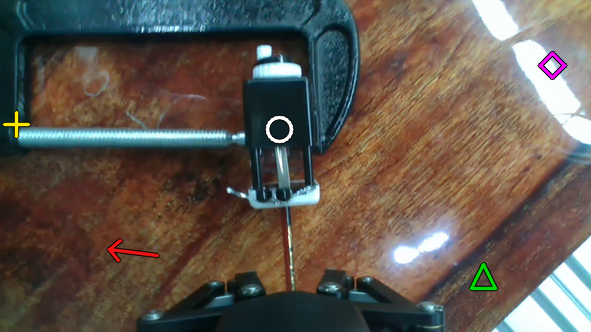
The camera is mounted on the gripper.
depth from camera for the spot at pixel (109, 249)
33.5 cm
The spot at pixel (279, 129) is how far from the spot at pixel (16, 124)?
20.5 cm
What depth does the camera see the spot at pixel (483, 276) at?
34.4 cm
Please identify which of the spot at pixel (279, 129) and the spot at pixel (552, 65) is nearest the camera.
the spot at pixel (279, 129)
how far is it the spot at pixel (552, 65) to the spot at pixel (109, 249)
38.8 cm
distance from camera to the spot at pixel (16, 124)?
31.0 cm
